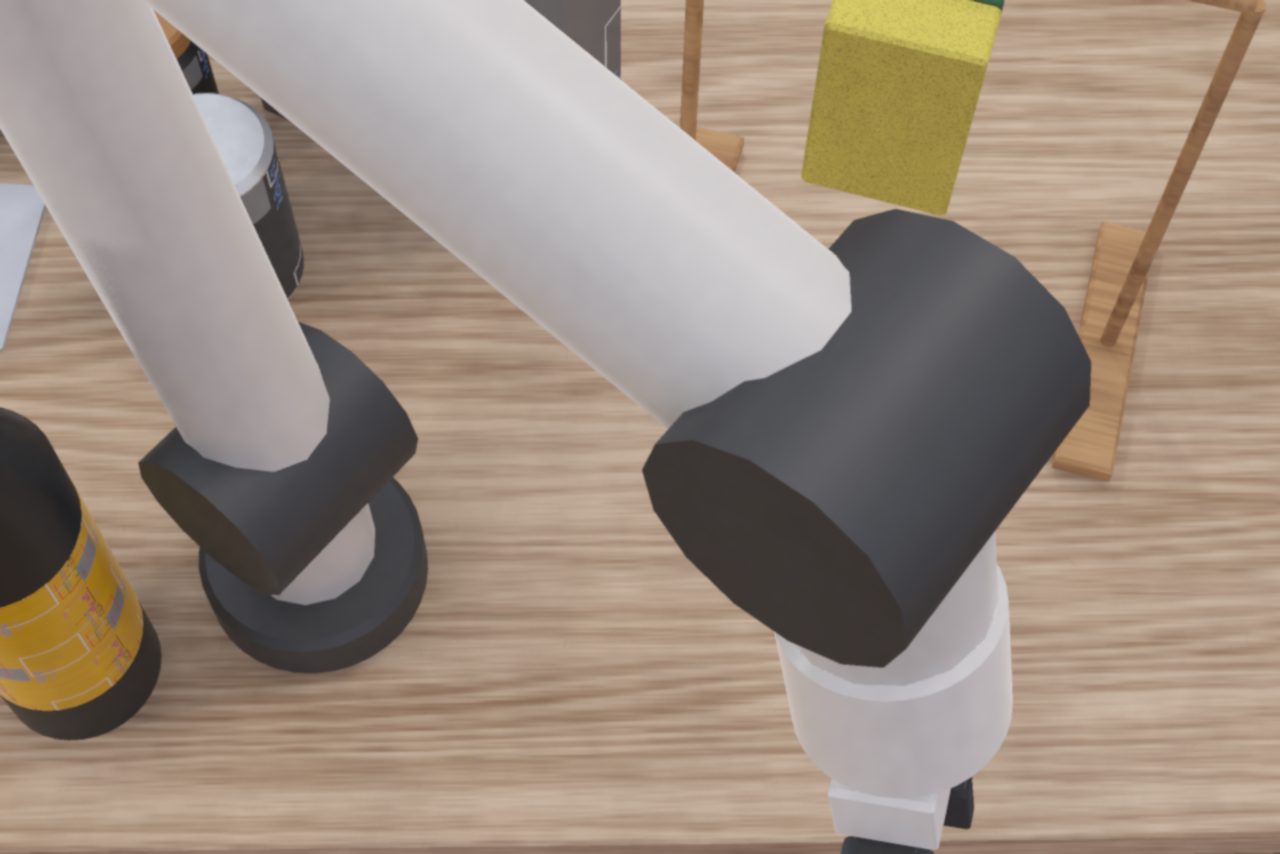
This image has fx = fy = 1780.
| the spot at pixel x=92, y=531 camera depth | 0.757 m |
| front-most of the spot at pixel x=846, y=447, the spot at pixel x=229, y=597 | The spot at pixel x=846, y=447 |
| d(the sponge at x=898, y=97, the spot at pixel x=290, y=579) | 0.339 m |
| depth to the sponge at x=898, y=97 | 0.783 m |
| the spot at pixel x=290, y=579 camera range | 0.772 m |
